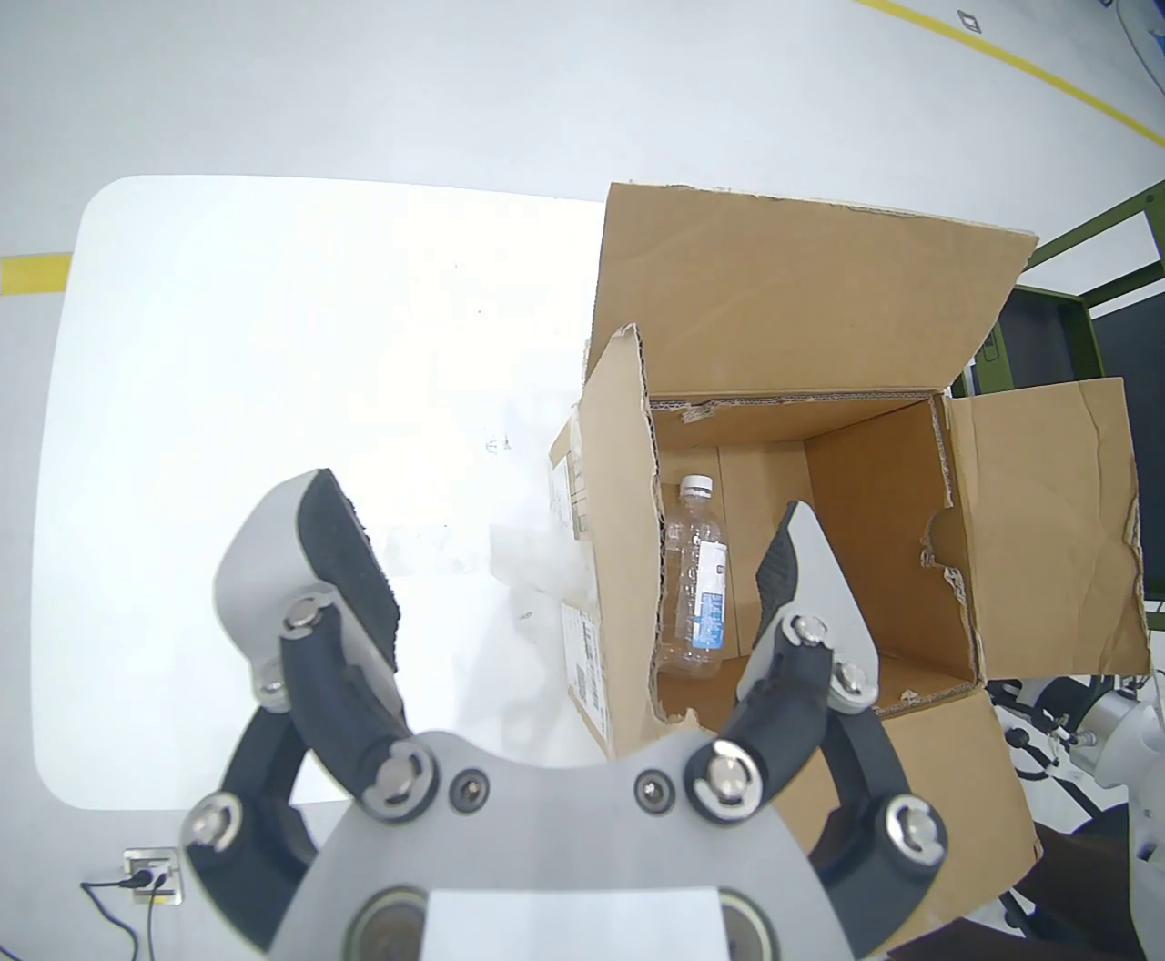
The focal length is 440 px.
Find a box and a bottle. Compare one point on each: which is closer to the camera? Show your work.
Box: at (778, 348), depth ≈ 28.6 cm
Bottle: at (693, 539), depth ≈ 39.8 cm
Compare the depths: 28.6 < 39.8
Closer: box
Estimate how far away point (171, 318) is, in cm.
38.2
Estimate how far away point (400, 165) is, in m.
1.06
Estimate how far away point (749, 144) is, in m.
1.31
